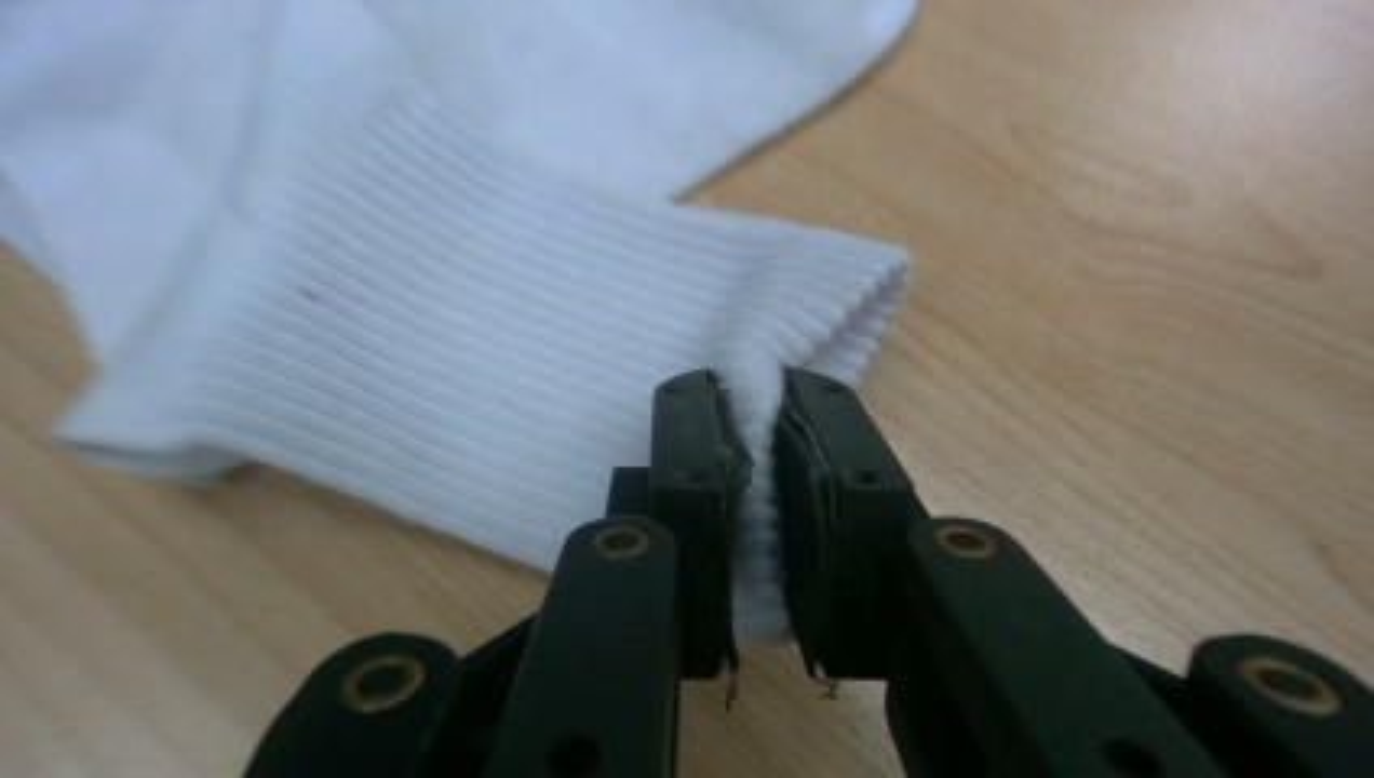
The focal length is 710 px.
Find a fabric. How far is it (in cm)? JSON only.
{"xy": [332, 189], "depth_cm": 13.5}
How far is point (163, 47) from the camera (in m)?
0.162
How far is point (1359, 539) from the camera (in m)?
0.116
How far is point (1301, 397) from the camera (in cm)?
12.5
